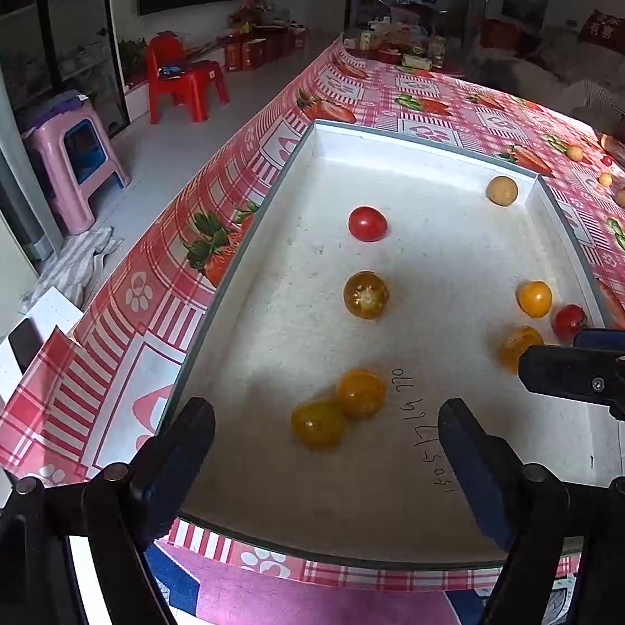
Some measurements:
Input: Identify whichever of the red tomato @ (367, 224) and the orange tomato @ (361, 392) lies farther from the camera.
Output: red tomato
Input: Before I do anything, I need to know how wide the red tomato @ (367, 224) is. I need it in metres. Number only.
Output: 0.024
Input: farther from camera: the tan round fruit @ (504, 189) or the white tray?
Output: tan round fruit
